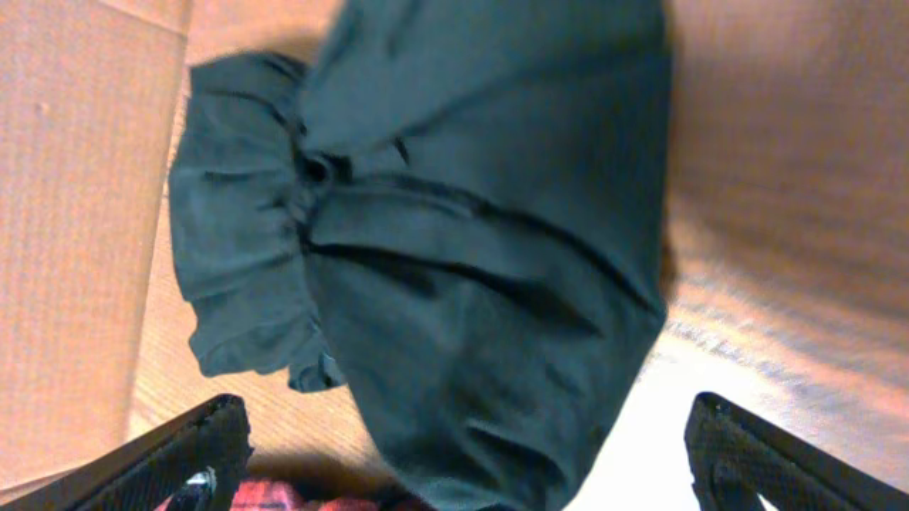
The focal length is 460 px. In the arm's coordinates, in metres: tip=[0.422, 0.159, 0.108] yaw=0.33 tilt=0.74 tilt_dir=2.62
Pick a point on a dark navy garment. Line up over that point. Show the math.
Dark navy garment: pixel (418, 185)
Where the gripper would land: (561, 371)
Gap right in the picture ≈ -0.062 m
Gap up in the picture ≈ 0.071 m
Picture right, in the arm's axes = (cos(yaw), sin(yaw)) = (cos(0.33), sin(0.33)) = (0.946, 0.324)
Picture up, in the arm's axes = (-sin(yaw), cos(yaw)) = (-0.324, 0.946)
Move = gap right × picture right + gap up × picture up = -0.062 × (0.946, 0.324) + 0.071 × (-0.324, 0.946) = (-0.082, 0.047) m
Target = tip + move = (0.422, 0.159) + (-0.082, 0.047) = (0.340, 0.206) m
Distance to move = √((-0.082)² + 0.047²) = 0.095 m
Lined up before the move (within 0.02 m)? 0.095 ≥ 0.02, so no
